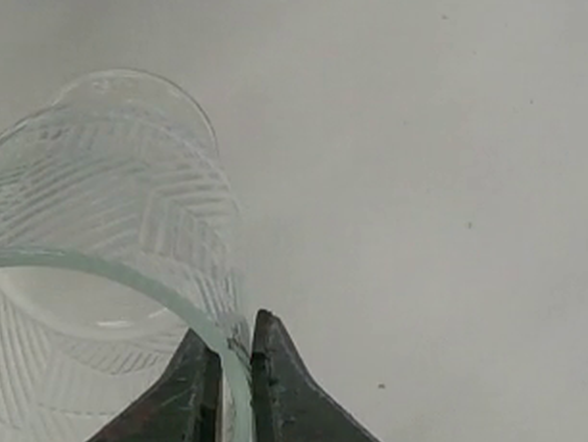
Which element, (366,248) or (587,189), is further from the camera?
(587,189)

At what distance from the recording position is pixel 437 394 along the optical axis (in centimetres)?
39.2

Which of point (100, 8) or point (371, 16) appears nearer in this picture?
point (100, 8)

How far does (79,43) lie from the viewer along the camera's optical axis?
349 mm

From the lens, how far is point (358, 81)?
39.8 cm

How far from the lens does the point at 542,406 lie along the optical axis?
41.3 centimetres

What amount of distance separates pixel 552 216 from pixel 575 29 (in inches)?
4.55

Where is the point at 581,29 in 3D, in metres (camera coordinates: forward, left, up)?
(0.456, -0.171, 0.114)

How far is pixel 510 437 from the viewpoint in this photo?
0.404 metres

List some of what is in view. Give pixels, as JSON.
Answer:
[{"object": "wine glass", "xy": [41, 294]}]

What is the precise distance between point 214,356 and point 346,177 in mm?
276

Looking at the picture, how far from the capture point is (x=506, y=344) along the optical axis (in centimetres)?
41.0

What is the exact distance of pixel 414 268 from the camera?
396 millimetres

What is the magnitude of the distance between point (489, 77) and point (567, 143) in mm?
62

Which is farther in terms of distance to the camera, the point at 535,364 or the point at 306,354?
the point at 535,364

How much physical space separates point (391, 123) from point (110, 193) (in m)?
0.279

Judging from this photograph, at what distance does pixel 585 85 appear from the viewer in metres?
0.452

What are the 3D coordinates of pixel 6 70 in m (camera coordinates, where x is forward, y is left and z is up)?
(0.336, 0.130, 0.068)
